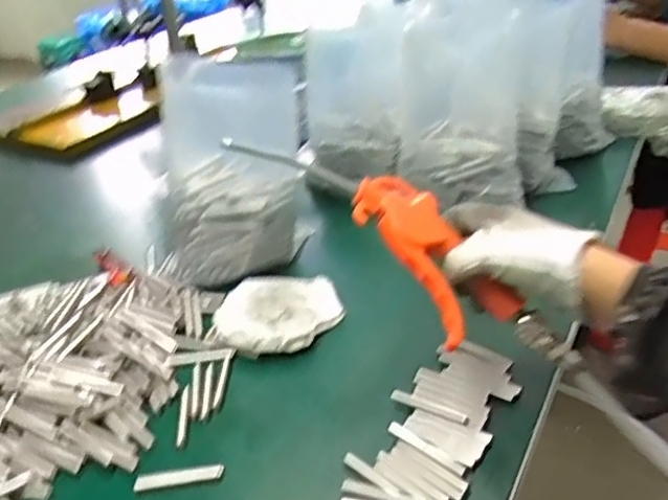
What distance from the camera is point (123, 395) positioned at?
0.497 metres

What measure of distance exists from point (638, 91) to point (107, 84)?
938 mm

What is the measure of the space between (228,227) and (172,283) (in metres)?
0.086

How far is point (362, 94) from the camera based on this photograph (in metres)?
0.759

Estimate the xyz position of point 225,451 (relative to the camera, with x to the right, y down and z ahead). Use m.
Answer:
(-0.078, 0.145, 0.454)

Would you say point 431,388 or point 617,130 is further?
point 617,130

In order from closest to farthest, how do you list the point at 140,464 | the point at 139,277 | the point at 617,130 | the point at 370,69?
the point at 140,464 → the point at 139,277 → the point at 370,69 → the point at 617,130

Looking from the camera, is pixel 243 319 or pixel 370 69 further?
pixel 370 69

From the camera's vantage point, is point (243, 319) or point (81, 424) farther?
point (243, 319)

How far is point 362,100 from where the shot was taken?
76.2cm

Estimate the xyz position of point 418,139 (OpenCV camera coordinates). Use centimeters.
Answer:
(10.0, -13.1, 74.7)

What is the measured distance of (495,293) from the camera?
0.439 m

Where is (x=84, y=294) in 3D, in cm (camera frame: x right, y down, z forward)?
(-23.8, 4.2, 60.0)

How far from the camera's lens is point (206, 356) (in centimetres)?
54.2

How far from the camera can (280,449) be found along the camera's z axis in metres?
0.451

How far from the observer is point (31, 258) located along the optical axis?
110.4cm

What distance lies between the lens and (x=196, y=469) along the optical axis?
433 millimetres

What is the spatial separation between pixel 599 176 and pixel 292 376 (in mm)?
524

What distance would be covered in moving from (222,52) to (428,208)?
0.988 metres

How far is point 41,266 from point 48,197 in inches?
4.85

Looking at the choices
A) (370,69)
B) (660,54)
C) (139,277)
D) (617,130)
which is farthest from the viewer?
(660,54)

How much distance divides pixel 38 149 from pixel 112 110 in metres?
0.211

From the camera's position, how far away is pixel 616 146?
2.895 feet
